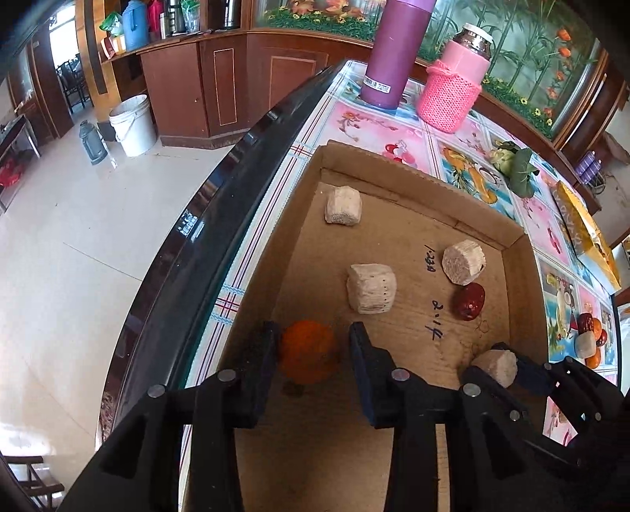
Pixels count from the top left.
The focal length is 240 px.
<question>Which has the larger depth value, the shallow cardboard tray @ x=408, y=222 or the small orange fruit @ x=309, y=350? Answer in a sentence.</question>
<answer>Between the small orange fruit @ x=309, y=350 and the shallow cardboard tray @ x=408, y=222, the one that lies farther from the camera is the shallow cardboard tray.</answer>
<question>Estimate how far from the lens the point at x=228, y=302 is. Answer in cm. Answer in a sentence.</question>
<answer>Along the camera's viewing axis, the point at x=228, y=302 is 13.8 centimeters out.</answer>
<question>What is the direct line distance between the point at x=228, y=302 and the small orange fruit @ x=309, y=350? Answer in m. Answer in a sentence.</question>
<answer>Between the point at x=228, y=302 and the small orange fruit @ x=309, y=350, the distance is 0.062 meters.</answer>
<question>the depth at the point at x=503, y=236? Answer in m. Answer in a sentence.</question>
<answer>Looking through the camera, the point at x=503, y=236 is about 0.173 meters away.</answer>
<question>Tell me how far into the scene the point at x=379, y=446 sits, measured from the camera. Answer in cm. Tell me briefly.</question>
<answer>The depth of the point at x=379, y=446 is 10.5 centimeters.</answer>
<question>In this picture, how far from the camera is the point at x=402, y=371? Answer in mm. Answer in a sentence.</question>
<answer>The z-distance from the camera to the point at x=402, y=371 is 77 millimeters.</answer>
